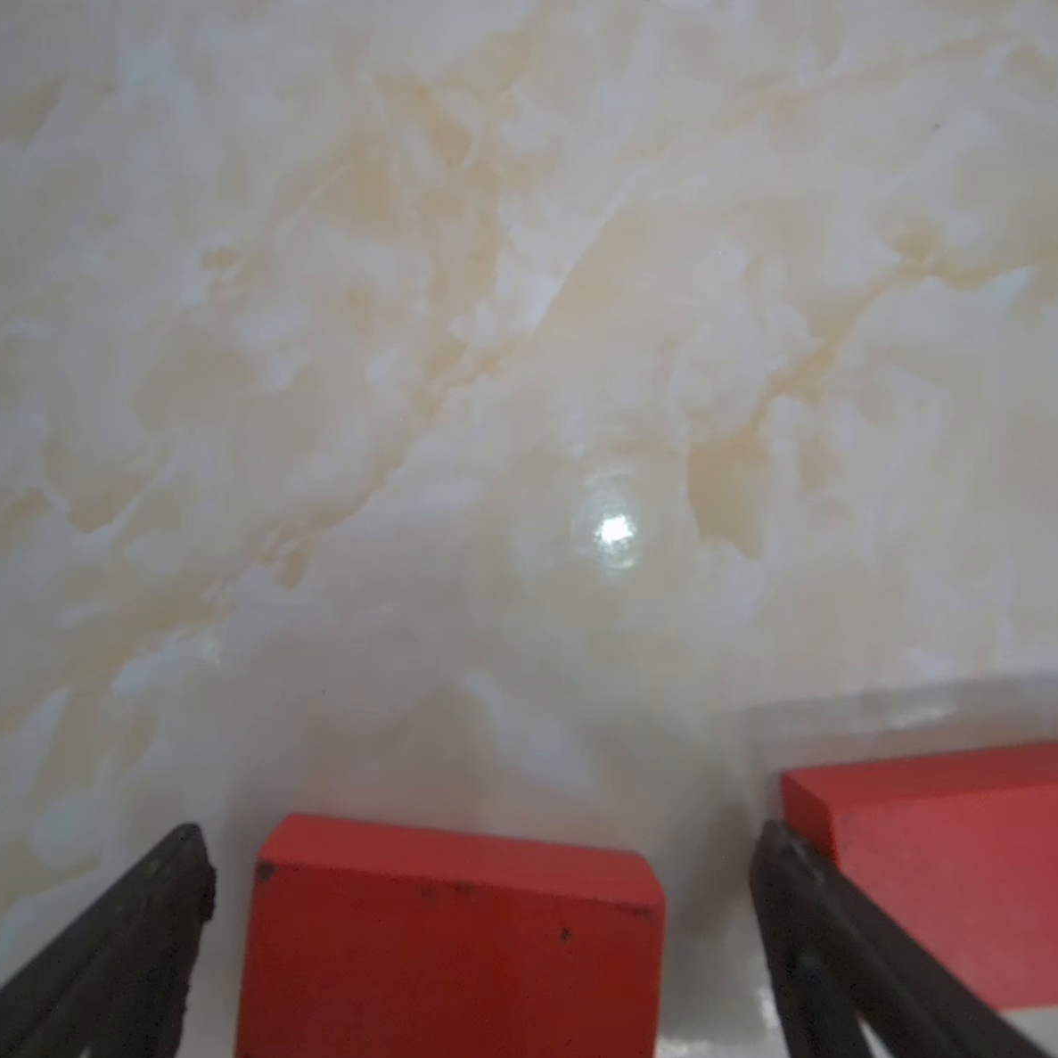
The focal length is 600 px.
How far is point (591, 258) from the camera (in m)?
0.107
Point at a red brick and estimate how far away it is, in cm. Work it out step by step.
Location: (454, 954)
Edge pixels: (248, 938), (660, 976)
Size in pixels = √((660 − 248)² + (976 − 938)²) = 414 px
Actual size ≈ 6.0 cm
Distance from the camera = focal length × actual size ÷ size in pixels = 600 × 6.0 ÷ 414 = 8.7 cm
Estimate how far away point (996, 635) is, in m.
0.101
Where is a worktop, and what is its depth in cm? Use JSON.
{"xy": [471, 371], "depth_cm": 10.6}
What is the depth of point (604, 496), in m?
0.104
